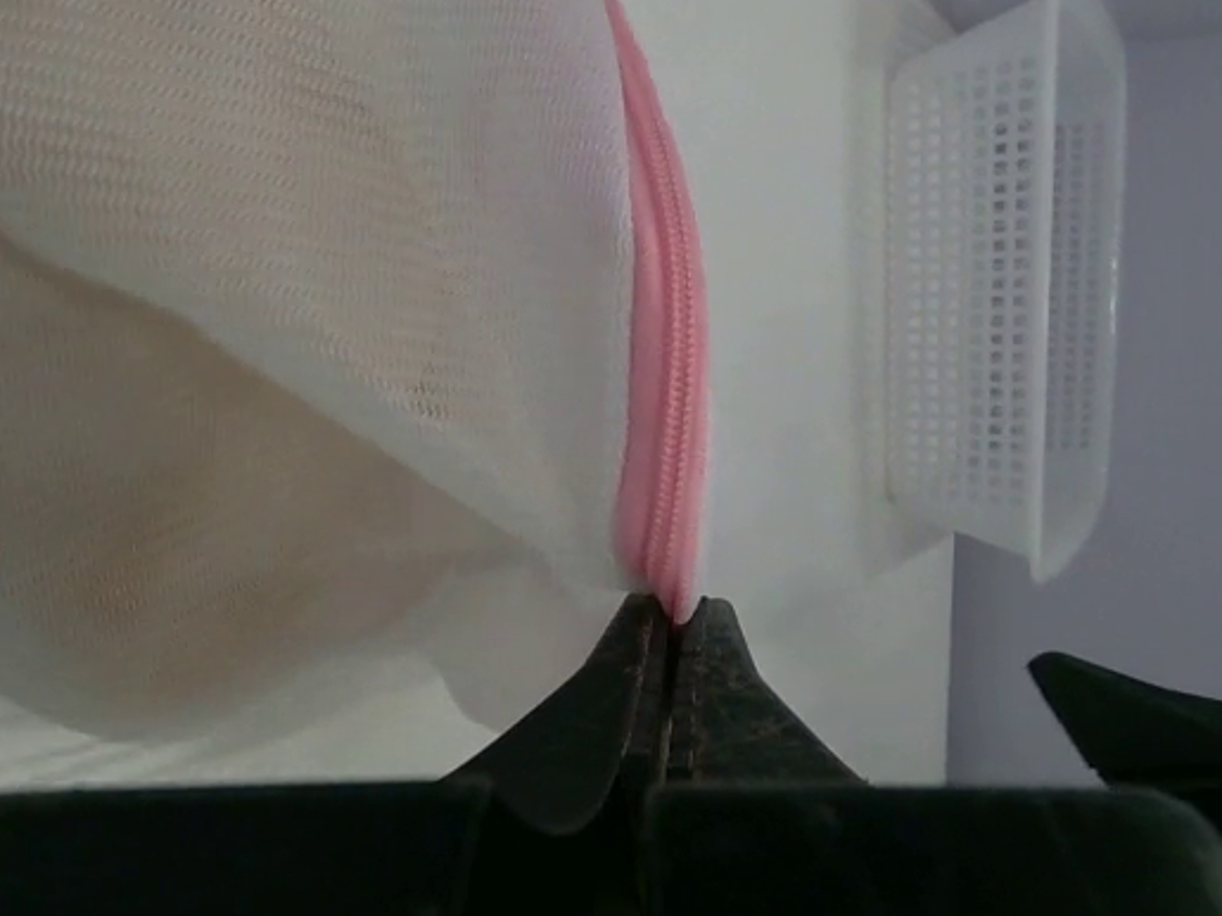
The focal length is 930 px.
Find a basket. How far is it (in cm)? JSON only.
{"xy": [1007, 122], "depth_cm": 50.0}
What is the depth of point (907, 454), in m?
0.586
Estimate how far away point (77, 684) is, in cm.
19.6
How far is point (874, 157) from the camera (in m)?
0.547
